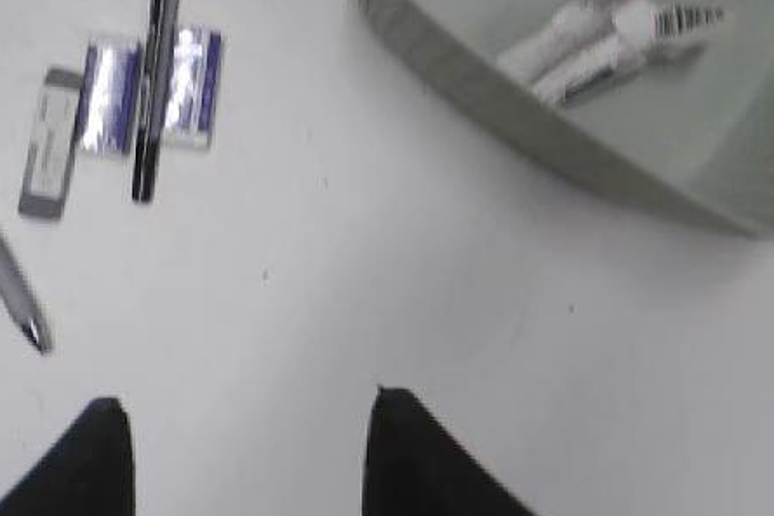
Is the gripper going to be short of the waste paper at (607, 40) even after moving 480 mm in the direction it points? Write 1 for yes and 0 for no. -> 0
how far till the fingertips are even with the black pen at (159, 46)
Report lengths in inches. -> about 9.8 in
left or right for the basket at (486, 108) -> right
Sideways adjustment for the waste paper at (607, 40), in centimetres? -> 14.4 cm to the right
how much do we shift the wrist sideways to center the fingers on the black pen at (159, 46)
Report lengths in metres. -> 0.033 m to the left
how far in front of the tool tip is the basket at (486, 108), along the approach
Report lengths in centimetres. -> about 22.3 cm
